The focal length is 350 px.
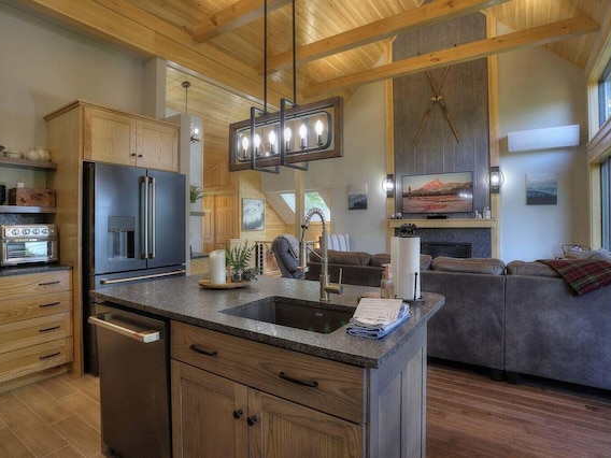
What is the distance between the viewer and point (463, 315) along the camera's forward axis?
2748mm

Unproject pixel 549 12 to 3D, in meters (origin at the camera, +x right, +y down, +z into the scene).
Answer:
(3.31, -2.94, 4.69)

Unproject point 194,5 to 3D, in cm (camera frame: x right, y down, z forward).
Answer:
(-127, -255, 400)

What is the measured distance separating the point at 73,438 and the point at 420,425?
200 cm

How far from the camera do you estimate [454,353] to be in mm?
2828

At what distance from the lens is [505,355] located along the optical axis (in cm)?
264

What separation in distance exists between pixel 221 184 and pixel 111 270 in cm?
625

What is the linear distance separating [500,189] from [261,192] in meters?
5.47

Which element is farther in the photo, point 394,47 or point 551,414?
point 394,47

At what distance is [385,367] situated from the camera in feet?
3.66

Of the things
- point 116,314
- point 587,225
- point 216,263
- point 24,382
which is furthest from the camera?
point 587,225

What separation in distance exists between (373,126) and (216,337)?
21.6 feet

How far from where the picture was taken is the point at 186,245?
146 inches

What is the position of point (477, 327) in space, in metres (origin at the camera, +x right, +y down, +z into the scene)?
(1.34, 0.77, 2.71)

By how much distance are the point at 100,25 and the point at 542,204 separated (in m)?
6.57

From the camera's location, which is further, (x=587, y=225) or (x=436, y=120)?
(x=436, y=120)

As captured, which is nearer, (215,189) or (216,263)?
(216,263)

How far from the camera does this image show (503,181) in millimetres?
6011

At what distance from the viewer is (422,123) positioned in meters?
6.63

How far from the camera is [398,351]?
1.22 meters

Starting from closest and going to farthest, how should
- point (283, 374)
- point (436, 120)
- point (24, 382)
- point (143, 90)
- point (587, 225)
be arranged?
point (283, 374), point (24, 382), point (143, 90), point (587, 225), point (436, 120)

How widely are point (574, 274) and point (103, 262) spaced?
3.59m

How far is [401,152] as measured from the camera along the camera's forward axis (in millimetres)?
6827
